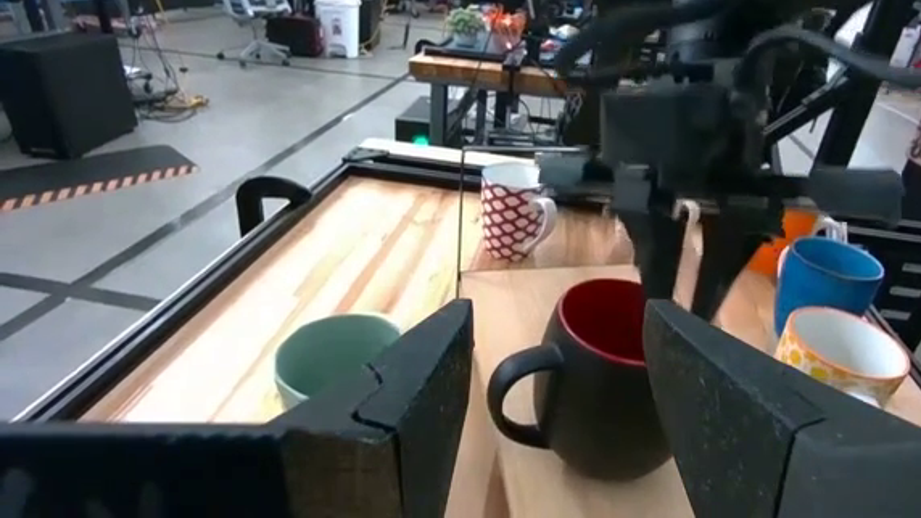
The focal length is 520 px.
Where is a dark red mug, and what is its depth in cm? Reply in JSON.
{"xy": [604, 364], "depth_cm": 28.7}
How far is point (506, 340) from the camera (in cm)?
46.0
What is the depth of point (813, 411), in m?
0.063
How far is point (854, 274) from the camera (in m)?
0.539
